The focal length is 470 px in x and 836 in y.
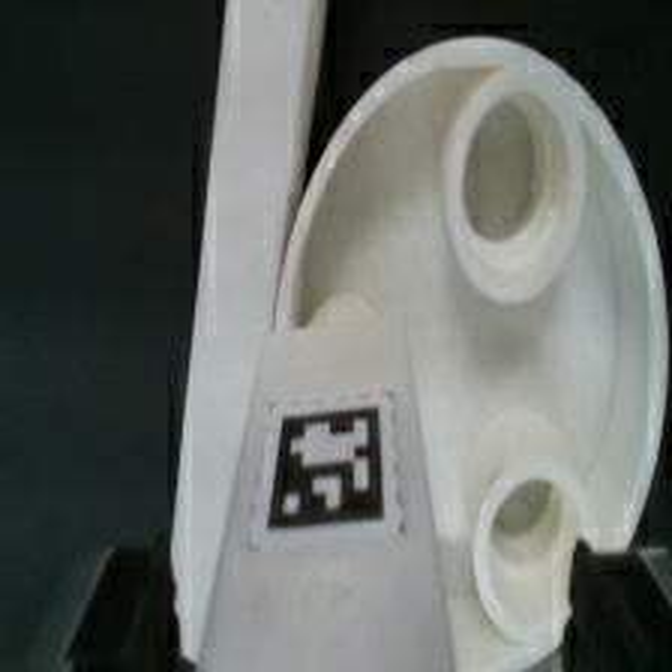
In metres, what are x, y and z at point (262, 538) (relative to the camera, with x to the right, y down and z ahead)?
(-0.013, 0.020, 0.080)

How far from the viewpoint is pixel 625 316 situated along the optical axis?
13.4 centimetres

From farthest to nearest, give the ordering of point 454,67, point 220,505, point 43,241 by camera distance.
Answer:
point 43,241 > point 220,505 > point 454,67

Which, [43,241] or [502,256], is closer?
[502,256]

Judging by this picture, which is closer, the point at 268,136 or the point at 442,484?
the point at 268,136

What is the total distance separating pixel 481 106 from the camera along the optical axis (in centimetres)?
11.5

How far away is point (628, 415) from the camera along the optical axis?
133mm

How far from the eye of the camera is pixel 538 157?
0.441 feet

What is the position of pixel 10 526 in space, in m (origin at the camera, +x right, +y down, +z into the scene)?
(-0.127, 0.042, 0.182)

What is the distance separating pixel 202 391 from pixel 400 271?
0.061m

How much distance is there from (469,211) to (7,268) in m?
0.155

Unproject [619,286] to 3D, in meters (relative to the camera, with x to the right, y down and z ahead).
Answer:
(0.079, -0.007, 0.136)

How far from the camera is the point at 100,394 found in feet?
0.555

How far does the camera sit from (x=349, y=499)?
83mm

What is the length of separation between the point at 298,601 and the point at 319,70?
0.100 meters

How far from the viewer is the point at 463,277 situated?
14.3 centimetres

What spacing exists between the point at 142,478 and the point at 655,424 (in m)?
0.163

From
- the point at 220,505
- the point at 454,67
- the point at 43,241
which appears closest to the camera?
the point at 454,67

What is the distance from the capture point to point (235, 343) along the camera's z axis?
0.130 metres

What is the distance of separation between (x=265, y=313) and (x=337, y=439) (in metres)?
0.043

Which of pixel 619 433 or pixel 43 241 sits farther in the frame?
pixel 43 241

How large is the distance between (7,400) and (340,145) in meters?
0.139

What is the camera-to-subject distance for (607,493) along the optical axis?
0.136 meters
